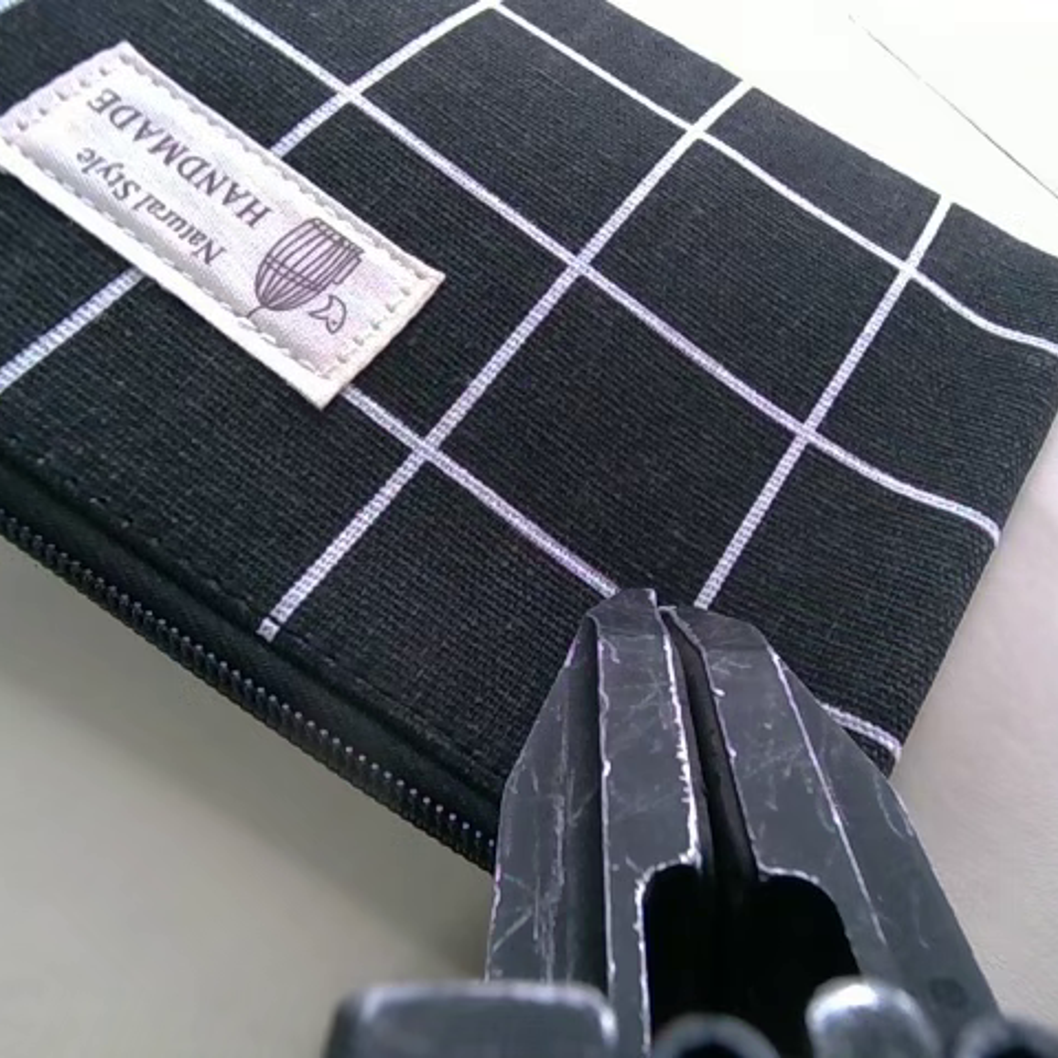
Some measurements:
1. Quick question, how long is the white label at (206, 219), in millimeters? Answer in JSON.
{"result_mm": 58}
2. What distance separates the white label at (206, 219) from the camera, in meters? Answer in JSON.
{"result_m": 0.111}
